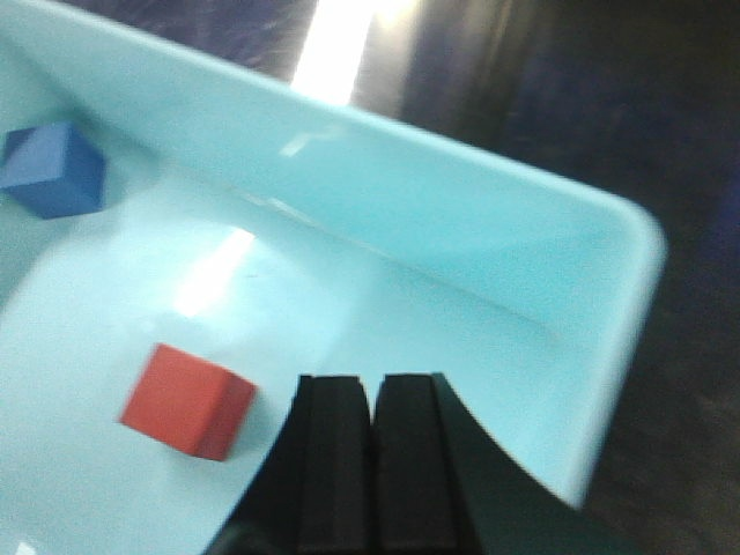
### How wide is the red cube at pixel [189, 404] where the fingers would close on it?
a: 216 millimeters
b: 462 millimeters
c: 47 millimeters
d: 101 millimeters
c

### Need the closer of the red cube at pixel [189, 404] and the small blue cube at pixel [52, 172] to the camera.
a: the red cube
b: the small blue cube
a

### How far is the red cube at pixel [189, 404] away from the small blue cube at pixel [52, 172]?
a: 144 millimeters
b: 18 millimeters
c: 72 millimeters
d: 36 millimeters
a

